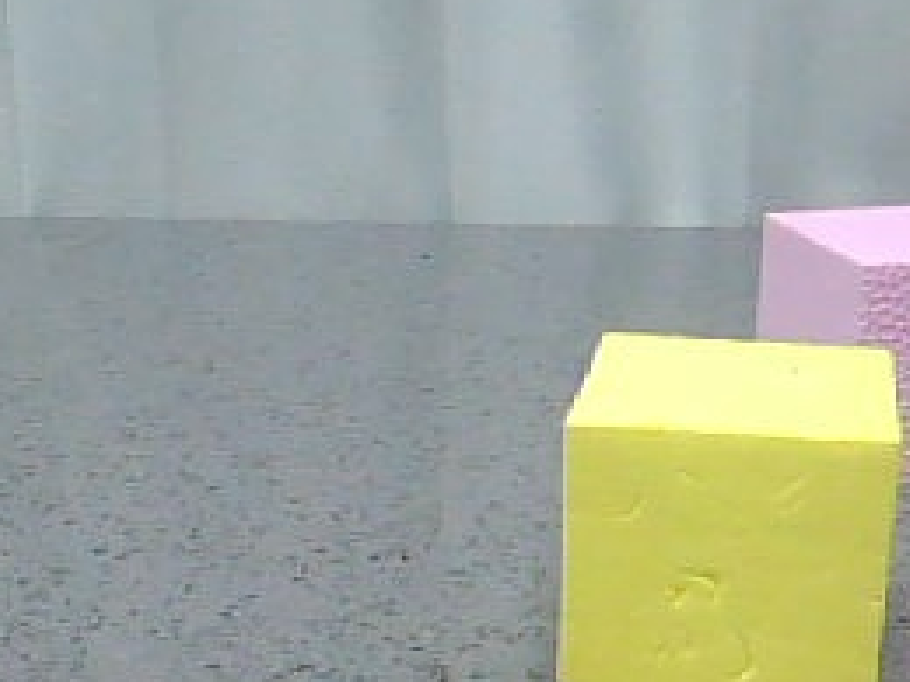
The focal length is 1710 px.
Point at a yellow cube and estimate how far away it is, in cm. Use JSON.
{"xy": [733, 466], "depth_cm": 30.4}
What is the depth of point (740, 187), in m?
0.744
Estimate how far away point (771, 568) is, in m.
0.310
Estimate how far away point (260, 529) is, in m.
0.422
